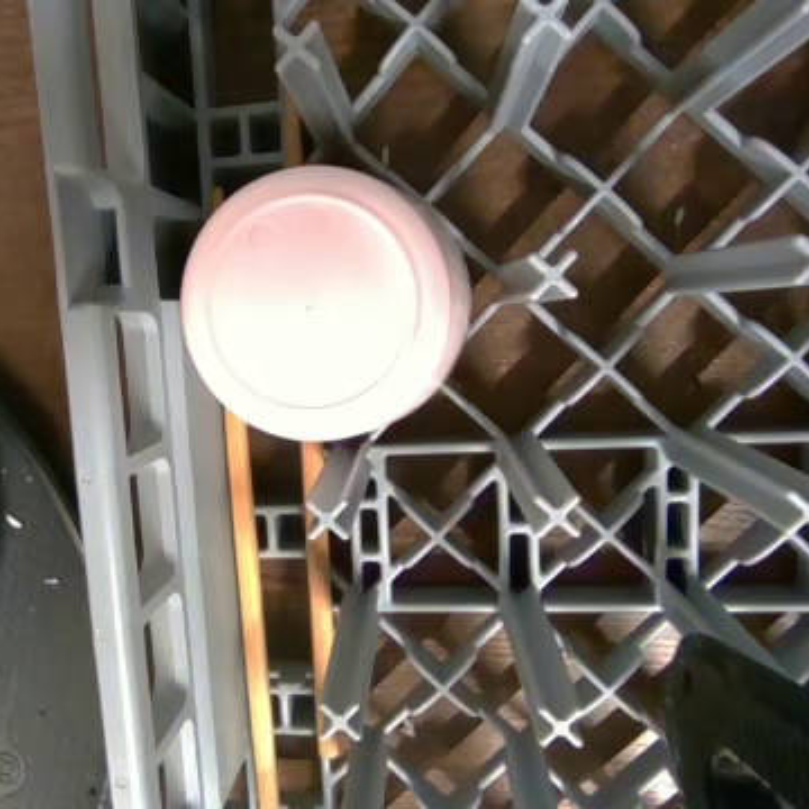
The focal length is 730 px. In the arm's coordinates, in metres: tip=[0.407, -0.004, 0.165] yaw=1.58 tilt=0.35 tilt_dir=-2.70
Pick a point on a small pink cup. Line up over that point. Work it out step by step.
Small pink cup: pixel (329, 284)
Going straight down, the gripper lands at: (353, 508)
Error right in the picture: about -0.005 m
Error up in the picture: about 0.053 m
Picture right, in the arm's axes = (cos(yaw), sin(yaw)) = (cos(1.58), sin(1.58)) = (-0.009, 1.000)
Picture up, in the arm's axes = (-sin(yaw), cos(yaw)) = (-1.000, -0.009)
Move = error right * picture right + error up * picture up = -0.005 * (-0.009, 1.000) + 0.053 * (-1.000, -0.009) = (-0.053, -0.005) m
New position = tip + move = (0.407, -0.004) + (-0.053, -0.005) = (0.354, -0.009) m
Distance to move = sqrt((-0.053)^2 + (-0.005)^2) = 0.053 m
Lined up before moving (within 0.02 m)? 0.053 >= 0.02, so no
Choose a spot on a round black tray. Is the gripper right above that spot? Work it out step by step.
Round black tray: pixel (7, 610)
Going straight down, the gripper lands at: (353, 508)
Error right in the picture: about -0.146 m
Error up in the picture: about -0.072 m
Picture right, in the arm's axes = (cos(yaw), sin(yaw)) = (cos(1.58), sin(1.58)) = (-0.009, 1.000)
Picture up, in the arm's axes = (-sin(yaw), cos(yaw)) = (-1.000, -0.009)
Move = error right * picture right + error up * picture up = -0.146 * (-0.009, 1.000) + (-0.072) * (-1.000, -0.009) = (0.073, -0.145) m
New position = tip + move = (0.407, -0.004) + (0.073, -0.145) = (0.480, -0.149) m
Distance to move = sqrt(0.073^2 + (-0.145)^2) = 0.162 m
Lined up (within 0.02 m)? 0.162 >= 0.02, so no
